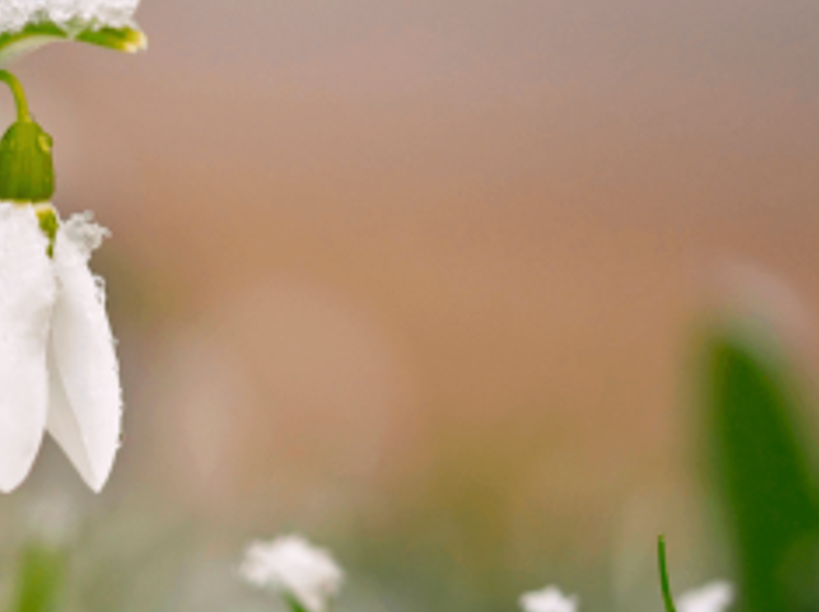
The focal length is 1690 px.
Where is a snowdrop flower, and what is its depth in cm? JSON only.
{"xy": [22, 330], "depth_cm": 12.3}
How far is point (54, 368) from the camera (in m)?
0.13
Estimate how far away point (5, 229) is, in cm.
12.6
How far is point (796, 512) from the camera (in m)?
0.17
